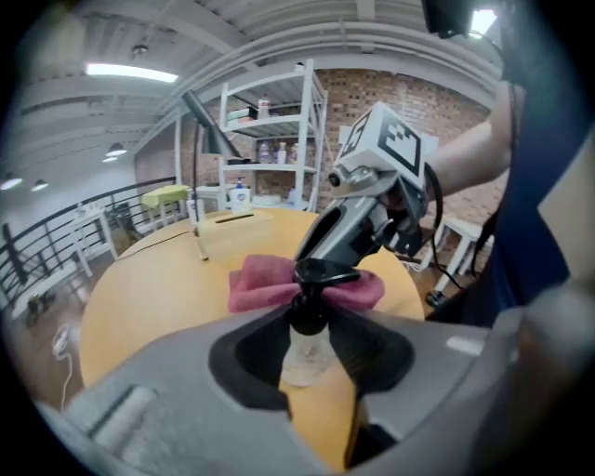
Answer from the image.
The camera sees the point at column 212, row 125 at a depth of 330 mm.
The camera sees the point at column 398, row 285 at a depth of 297 mm.
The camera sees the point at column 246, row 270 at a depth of 108 mm.
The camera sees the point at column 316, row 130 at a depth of 1191 mm.
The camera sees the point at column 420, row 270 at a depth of 1527 mm.
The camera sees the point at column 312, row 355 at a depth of 151 mm.
